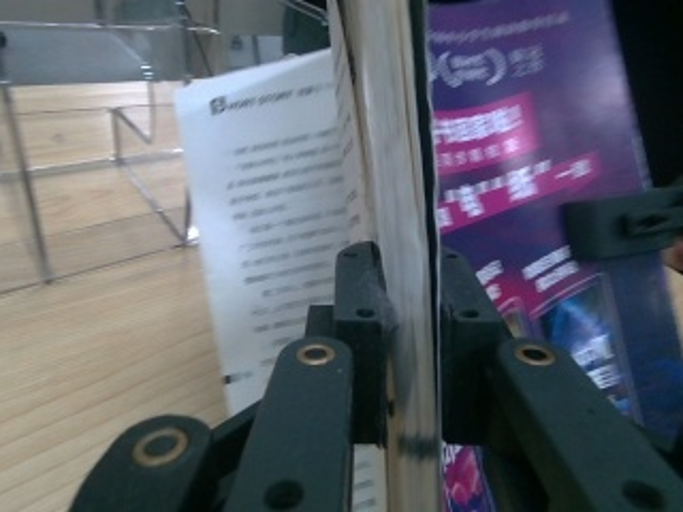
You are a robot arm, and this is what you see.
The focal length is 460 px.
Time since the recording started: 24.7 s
- For my depth test, please say which of the point at (84,395) and the white printed sheet @ (269,203) is the farther object.
- The point at (84,395)
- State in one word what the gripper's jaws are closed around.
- Book
- Which of the point at (9,186) and the point at (630,218) is at the greater distance from the camera?
- The point at (9,186)
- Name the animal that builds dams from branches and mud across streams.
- The beaver
- What distance is the point at (107,208) from the camera at?
- Around 31.7 centimetres
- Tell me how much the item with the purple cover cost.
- The photo doesn't show what it cost, so I can't tell.
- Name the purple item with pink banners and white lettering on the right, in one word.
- Book
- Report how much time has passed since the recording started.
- 24.7 seconds
